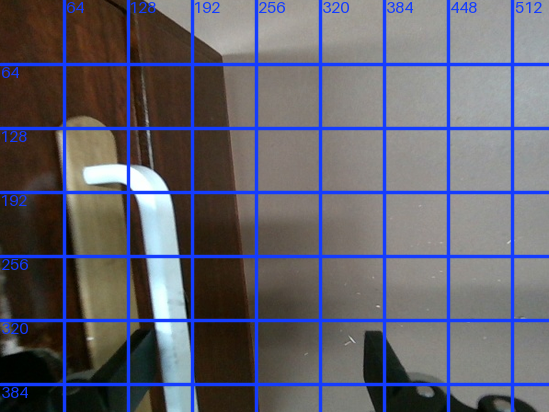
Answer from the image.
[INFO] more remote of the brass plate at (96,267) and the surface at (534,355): the surface at (534,355)
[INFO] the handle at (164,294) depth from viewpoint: 14.0 cm
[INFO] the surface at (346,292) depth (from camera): 27.5 cm
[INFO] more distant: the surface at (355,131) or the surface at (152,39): the surface at (355,131)
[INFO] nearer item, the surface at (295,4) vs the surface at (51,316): the surface at (51,316)
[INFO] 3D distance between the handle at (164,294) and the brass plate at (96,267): 3.2 cm
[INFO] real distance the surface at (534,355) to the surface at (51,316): 28.9 cm
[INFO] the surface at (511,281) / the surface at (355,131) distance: 15.0 cm
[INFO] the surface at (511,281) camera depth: 23.8 cm
